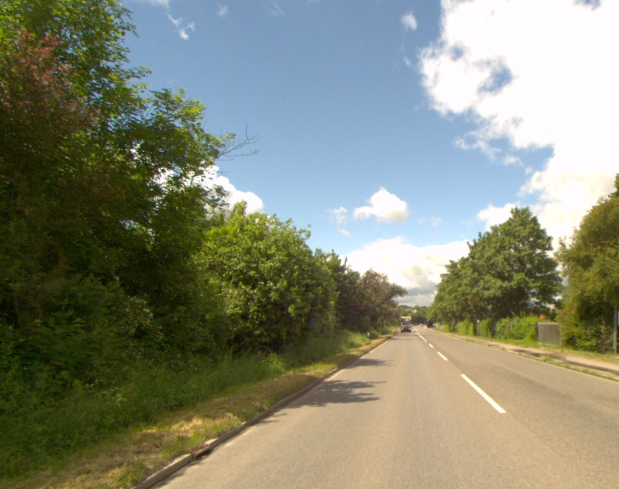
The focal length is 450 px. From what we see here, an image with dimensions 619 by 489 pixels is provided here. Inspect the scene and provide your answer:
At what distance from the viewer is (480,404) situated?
8.25m

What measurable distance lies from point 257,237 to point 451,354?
40.8ft

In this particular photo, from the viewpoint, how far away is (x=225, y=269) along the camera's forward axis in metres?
18.8

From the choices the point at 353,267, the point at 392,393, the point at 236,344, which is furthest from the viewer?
the point at 353,267

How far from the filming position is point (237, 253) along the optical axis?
21334mm

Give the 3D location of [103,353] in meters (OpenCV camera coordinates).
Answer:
(-4.16, 2.36, 10.28)

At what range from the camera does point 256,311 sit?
55.0 ft

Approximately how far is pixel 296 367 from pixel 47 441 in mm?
11488

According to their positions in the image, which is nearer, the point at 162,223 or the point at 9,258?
the point at 9,258

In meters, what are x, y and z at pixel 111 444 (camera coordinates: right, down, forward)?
(-2.99, 3.13, 7.33)

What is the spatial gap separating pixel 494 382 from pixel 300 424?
6.72m

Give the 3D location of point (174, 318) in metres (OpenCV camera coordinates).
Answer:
(-3.45, 2.06, 12.92)

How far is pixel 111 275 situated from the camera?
14.1 meters

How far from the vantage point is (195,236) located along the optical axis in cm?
1442

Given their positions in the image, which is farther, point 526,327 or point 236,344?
point 526,327

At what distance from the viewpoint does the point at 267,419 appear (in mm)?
8241

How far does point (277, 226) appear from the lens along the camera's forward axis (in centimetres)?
2029

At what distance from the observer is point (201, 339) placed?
1355 centimetres

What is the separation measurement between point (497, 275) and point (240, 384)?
39989mm

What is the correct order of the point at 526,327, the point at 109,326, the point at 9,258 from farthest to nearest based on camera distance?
1. the point at 526,327
2. the point at 109,326
3. the point at 9,258

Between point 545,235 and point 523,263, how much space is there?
14.1ft

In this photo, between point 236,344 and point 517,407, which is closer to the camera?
point 517,407

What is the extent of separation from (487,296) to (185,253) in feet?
120
